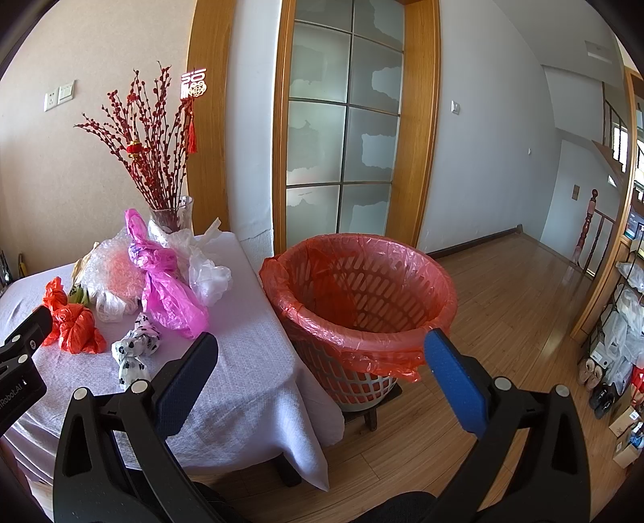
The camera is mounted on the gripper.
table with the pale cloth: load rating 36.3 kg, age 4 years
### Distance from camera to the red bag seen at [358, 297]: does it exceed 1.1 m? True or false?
False.

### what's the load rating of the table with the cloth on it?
the table's load rating is 36.3 kg.

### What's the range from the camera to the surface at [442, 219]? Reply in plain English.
That's 1.74 m.

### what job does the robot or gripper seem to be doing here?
putting plastic bags in the bin

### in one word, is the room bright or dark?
bright

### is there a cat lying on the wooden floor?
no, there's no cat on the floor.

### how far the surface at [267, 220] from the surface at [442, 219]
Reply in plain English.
My estimate is 1.36 m.

